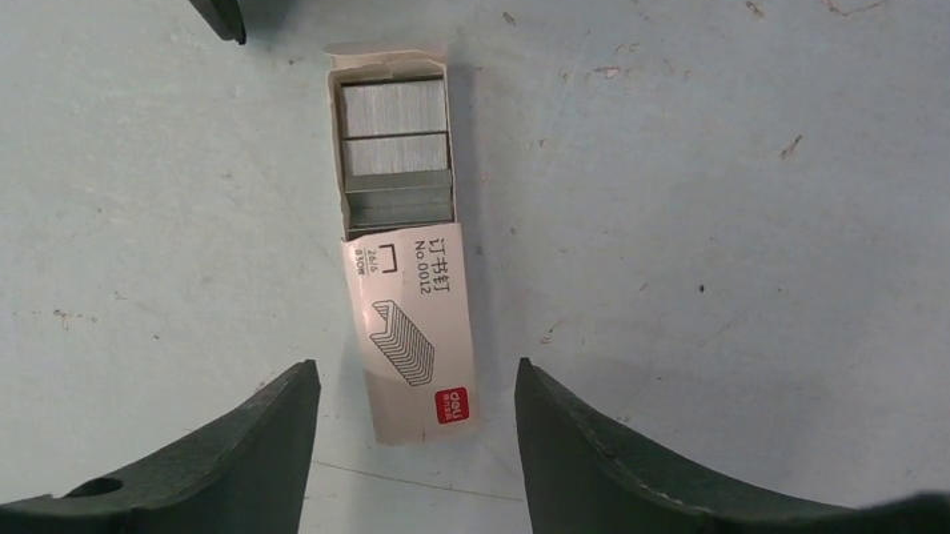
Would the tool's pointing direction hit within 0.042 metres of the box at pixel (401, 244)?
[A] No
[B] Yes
[B]
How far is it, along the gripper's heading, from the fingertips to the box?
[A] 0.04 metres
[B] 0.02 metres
[B]
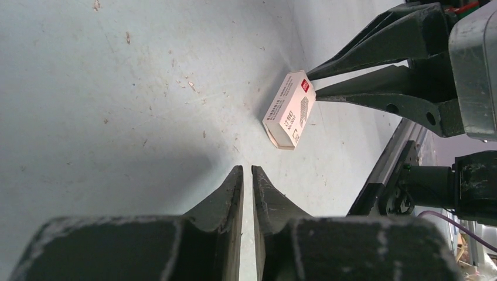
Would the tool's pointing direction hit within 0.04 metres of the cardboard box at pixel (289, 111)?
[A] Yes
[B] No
[A]
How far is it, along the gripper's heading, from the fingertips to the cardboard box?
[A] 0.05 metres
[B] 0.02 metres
[A]
